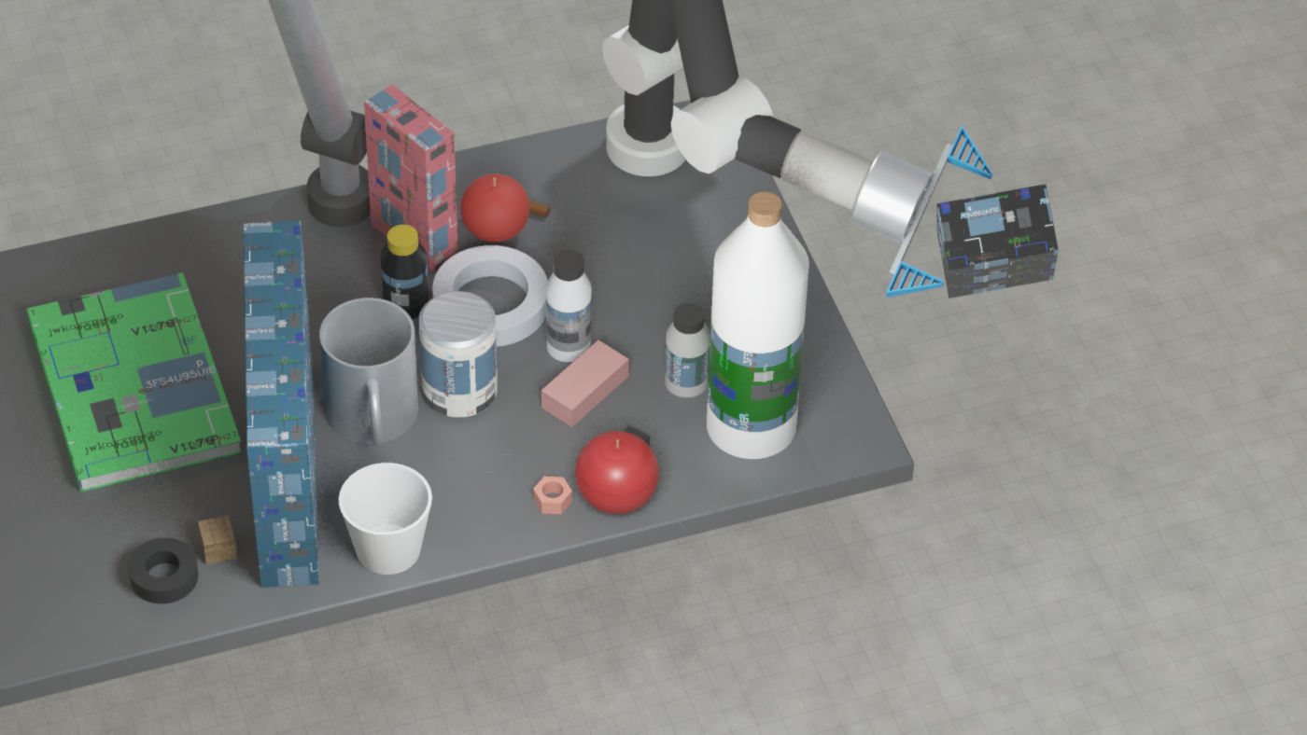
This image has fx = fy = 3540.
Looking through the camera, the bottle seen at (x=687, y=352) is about 3.43 meters away.
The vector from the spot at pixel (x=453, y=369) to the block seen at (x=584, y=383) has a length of 0.14 meters.
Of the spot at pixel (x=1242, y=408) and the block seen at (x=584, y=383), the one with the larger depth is the spot at pixel (x=1242, y=408).
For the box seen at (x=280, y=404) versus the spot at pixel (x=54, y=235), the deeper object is the spot at pixel (x=54, y=235).
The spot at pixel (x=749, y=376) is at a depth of 3.34 meters.
